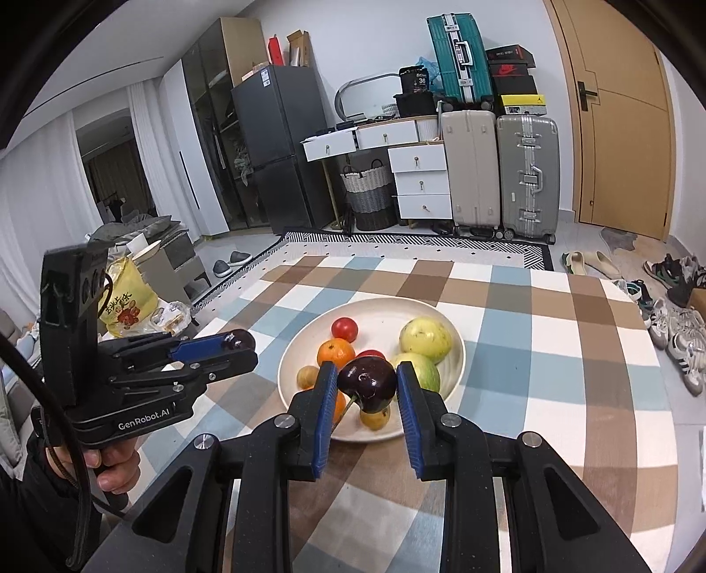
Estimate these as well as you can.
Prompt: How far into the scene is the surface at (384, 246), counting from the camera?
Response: 166.9 centimetres.

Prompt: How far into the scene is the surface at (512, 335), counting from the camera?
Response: 28.4 centimetres.

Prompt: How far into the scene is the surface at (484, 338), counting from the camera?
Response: 29.1 centimetres.

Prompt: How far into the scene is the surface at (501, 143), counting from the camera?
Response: 114.1 centimetres.

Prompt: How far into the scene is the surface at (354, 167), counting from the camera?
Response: 213.0 centimetres.

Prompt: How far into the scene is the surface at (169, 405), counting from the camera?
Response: 10.8 centimetres.

